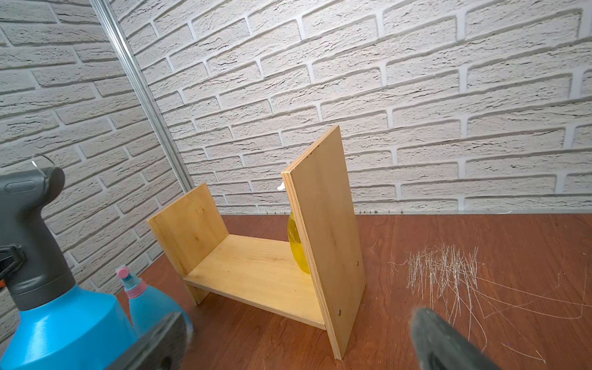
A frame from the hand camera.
The blue pressure sprayer at (65, 332) is at a depth of 9.3 inches.
The actual distance between the blue pressure sprayer at (65, 332) and the spot at (552, 250) is close to 27.7 inches.
Out of the slim light-blue bottle at (146, 303) and the spot at (345, 226), closest to the camera is the spot at (345, 226).
The distance from the camera to the spot at (92, 74) is 30.0 inches.
The estimated distance from the slim light-blue bottle at (146, 303) to the shelf rack at (252, 270) is 7.4 inches.
Of the shelf rack at (252, 270) and the spot at (19, 233), the camera is farther from the shelf rack at (252, 270).
The direct distance between the spot at (414, 150) and the spot at (345, 226) works out to 13.2 inches.
The additional distance from the camera to the spot at (130, 20), beyond the spot at (414, 150), is 7.6 inches.
